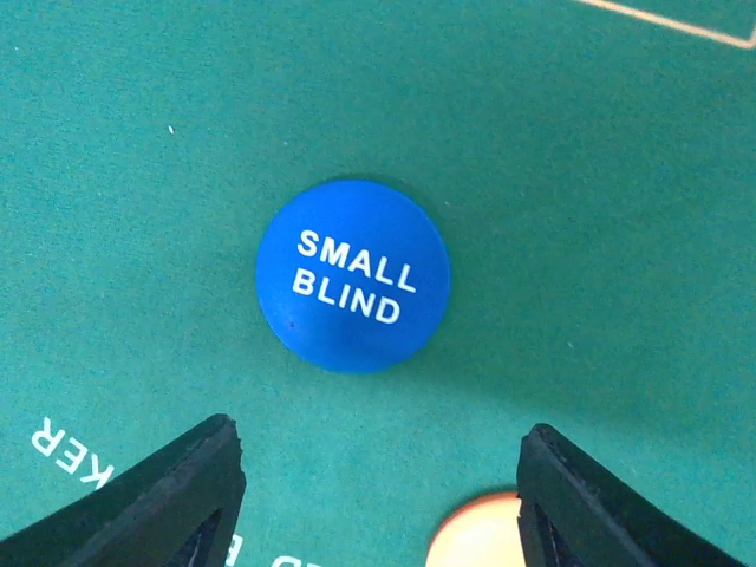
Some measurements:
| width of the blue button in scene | 4.8 cm |
